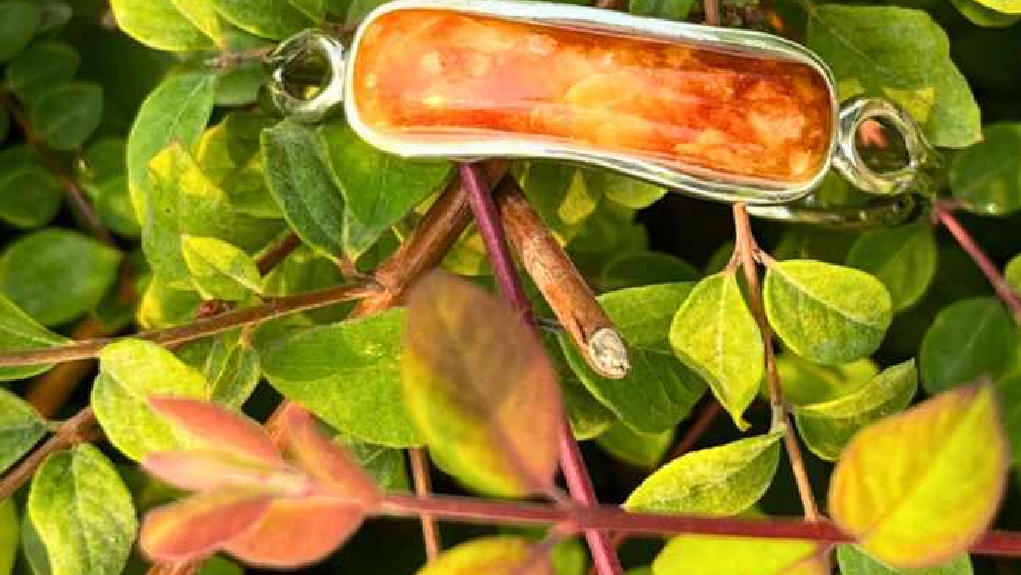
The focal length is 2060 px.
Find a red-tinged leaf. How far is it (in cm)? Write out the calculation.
Position in the image: (479, 387)
Opposite edges: (429, 275), (526, 493)
Apparent size = √((526 - 429)² + (493 - 275)²) = 239 px
Actual size ≈ 1.7 cm
Depth = focal length × actual size / apparent size = 2060 × 1.7 / 239 = 14.7 cm
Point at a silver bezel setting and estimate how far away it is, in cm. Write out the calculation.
Position in the image: (585, 155)
Opposite edges: (347, 66), (836, 124)
Apparent size = √((836 - 347)² + (124 - 66)²) = 492 px
Actual size ≈ 4.3 cm
Depth = focal length × actual size / apparent size = 2060 × 4.3 / 492 = 18.0 cm
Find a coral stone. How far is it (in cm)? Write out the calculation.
Position in the image: (591, 96)
Opposite edges: (357, 65), (829, 127)
Apparent size = √((829 - 357)² + (127 - 65)²) = 476 px
Actual size ≈ 4.1 cm
Depth = focal length × actual size / apparent size = 2060 × 4.1 / 476 = 17.7 cm
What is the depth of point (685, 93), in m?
0.178
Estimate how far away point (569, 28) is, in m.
0.179
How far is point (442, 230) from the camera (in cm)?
18.9
